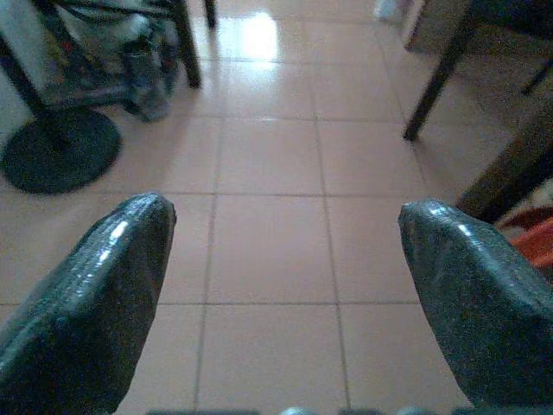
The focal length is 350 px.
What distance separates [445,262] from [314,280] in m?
0.742

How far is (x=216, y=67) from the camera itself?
121.5cm

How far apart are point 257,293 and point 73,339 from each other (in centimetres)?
73.9

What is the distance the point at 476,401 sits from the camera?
6.9cm

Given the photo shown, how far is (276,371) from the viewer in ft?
2.255

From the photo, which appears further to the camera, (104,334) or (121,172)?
(121,172)

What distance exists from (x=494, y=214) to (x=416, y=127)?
0.391 m

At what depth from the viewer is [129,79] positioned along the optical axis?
0.936 m

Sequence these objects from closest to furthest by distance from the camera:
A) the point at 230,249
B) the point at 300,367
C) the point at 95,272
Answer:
the point at 95,272 → the point at 300,367 → the point at 230,249

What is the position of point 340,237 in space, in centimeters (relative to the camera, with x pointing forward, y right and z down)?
(86.0, 15.9, 8.4)

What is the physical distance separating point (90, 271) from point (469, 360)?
7.5cm

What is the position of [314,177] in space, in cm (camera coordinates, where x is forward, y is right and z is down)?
(95.2, 10.3, -6.8)

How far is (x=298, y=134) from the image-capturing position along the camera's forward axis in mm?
1040

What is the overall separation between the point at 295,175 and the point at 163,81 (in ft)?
1.589

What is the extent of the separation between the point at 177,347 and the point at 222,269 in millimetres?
187

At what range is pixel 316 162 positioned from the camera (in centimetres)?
98.2

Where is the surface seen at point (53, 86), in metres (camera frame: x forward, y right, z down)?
(1.045, -0.664, -0.347)

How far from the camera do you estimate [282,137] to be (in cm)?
103.0

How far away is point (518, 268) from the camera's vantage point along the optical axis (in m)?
0.063

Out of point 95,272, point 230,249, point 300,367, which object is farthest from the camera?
point 230,249

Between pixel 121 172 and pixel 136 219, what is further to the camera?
pixel 121 172

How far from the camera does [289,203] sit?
2.967 feet

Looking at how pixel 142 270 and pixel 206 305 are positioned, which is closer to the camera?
pixel 142 270
